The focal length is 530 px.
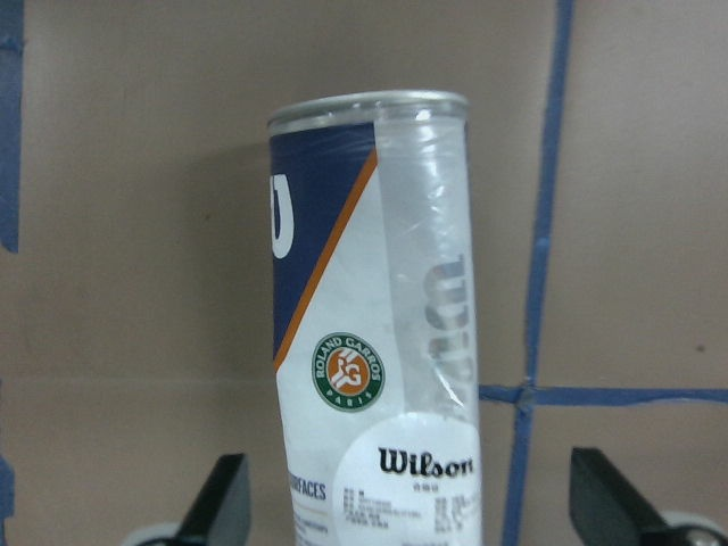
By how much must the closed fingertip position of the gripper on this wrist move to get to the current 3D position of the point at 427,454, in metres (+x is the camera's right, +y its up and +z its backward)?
(0.009, -0.007, -0.030)

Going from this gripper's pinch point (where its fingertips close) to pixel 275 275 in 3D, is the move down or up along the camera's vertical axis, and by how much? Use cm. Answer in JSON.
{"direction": "up", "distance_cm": 5.8}

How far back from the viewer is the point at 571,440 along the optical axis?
0.297m

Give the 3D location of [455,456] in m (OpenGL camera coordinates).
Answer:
(0.031, -0.069, -0.193)

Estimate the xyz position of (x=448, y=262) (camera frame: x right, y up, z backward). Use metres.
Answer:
(0.027, 0.003, -0.185)

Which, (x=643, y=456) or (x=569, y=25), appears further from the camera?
(x=643, y=456)

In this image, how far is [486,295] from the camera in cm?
27.7

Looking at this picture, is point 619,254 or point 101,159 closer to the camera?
point 101,159

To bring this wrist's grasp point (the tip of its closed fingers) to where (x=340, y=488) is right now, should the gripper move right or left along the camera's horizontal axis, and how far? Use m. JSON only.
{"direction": "left", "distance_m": 0.022}

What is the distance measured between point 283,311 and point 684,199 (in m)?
0.242

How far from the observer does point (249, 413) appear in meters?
0.253

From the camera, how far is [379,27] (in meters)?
0.253

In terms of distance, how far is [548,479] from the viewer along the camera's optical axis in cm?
29.6

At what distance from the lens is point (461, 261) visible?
189 millimetres

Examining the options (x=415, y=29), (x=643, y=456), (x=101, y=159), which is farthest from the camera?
(x=643, y=456)

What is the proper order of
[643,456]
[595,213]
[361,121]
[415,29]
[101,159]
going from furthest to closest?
[643,456]
[595,213]
[415,29]
[101,159]
[361,121]

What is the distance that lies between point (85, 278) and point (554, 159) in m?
0.237

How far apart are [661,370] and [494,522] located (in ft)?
0.427

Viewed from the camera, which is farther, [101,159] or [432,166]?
[101,159]

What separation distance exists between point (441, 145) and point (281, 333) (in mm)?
89

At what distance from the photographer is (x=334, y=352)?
185mm

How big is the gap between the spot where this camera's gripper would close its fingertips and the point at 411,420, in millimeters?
29

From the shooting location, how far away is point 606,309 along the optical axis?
0.964ft

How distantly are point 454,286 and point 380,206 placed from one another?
1.55 inches

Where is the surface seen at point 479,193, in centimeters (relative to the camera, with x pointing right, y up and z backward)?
(5.6, 3.9, -27.1)

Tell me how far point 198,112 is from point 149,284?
8.1 cm

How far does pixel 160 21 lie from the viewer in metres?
0.230
